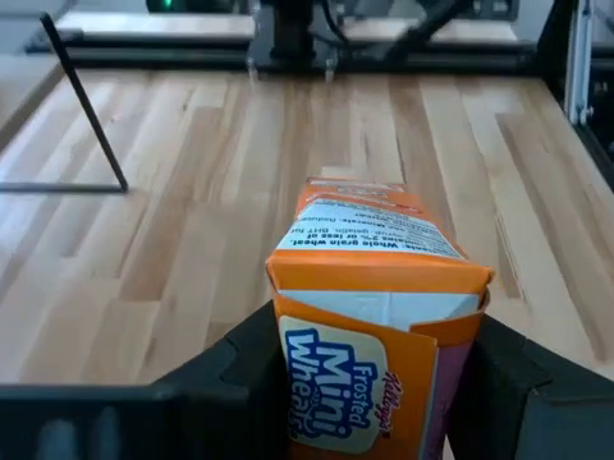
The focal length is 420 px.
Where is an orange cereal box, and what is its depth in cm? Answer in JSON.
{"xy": [379, 285], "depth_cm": 6.9}
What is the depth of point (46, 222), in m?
0.41
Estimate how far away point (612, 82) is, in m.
0.60
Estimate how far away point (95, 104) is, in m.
0.54
